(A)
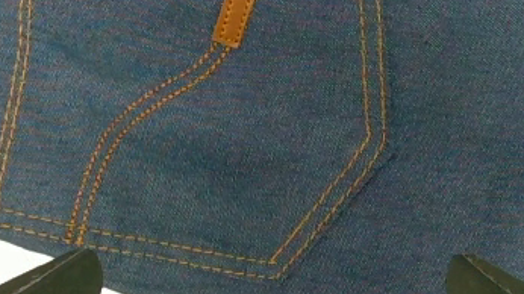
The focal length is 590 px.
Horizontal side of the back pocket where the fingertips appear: right
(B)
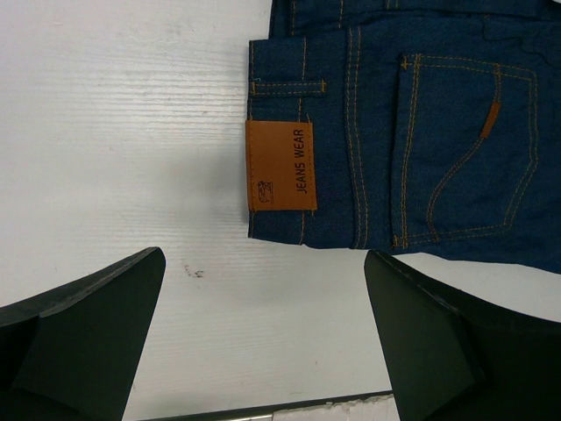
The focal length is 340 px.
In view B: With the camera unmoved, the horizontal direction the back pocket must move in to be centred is left.
